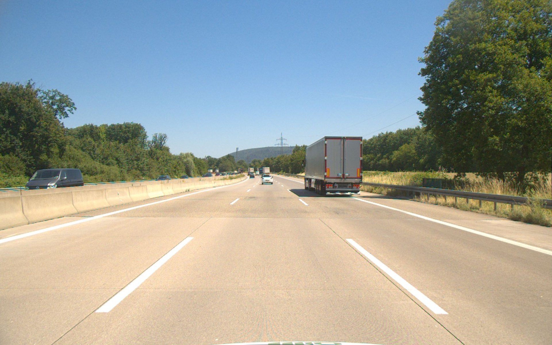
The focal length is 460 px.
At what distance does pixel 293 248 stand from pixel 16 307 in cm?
537

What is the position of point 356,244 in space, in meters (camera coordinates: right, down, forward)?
(1.67, 1.57, 10.19)

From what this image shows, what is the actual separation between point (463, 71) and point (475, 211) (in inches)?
490

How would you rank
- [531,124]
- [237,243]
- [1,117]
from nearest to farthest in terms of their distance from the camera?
[237,243], [531,124], [1,117]

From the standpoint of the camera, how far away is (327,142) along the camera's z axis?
99.3 ft

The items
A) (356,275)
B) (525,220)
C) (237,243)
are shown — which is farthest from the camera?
(525,220)

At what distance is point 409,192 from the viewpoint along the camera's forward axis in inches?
1278

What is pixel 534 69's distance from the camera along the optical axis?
100ft

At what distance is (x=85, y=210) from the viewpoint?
17872 millimetres

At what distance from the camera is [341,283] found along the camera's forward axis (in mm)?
6601

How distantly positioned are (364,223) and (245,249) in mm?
6253

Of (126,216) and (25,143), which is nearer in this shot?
(126,216)

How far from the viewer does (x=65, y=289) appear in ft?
20.3

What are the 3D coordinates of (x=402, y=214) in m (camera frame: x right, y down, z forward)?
(4.68, 1.66, 17.86)

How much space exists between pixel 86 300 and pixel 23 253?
14.1 feet

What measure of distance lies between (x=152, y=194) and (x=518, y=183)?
78.1 ft

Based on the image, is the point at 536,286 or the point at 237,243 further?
the point at 237,243

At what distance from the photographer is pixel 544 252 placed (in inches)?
365

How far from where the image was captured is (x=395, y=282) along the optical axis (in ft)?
21.8

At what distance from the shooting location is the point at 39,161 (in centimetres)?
7690

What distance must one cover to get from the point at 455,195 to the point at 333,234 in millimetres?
13361

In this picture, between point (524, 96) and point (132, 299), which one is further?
point (524, 96)

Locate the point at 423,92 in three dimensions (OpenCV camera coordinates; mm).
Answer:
(9704, -5007, 31576)
